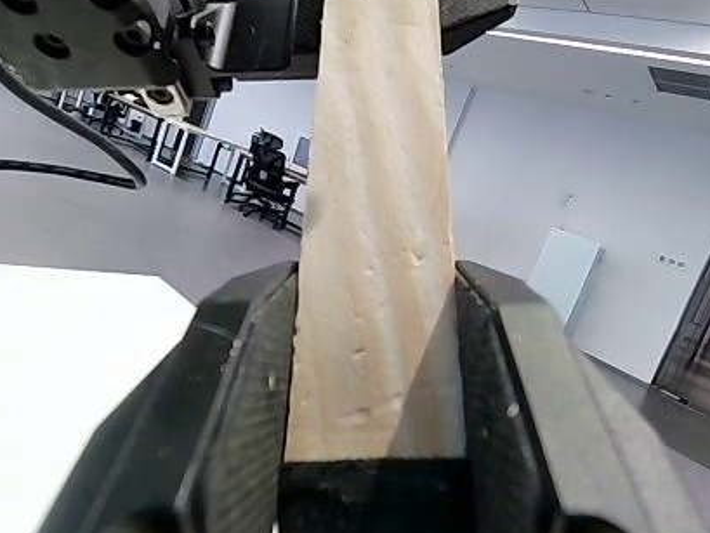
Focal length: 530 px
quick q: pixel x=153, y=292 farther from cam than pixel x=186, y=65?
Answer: yes
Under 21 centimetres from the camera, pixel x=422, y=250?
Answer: yes
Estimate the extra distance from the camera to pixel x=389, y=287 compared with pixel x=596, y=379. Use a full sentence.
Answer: Depth-wise, pixel x=389, y=287 exceeds pixel x=596, y=379 by 2.7 centimetres.
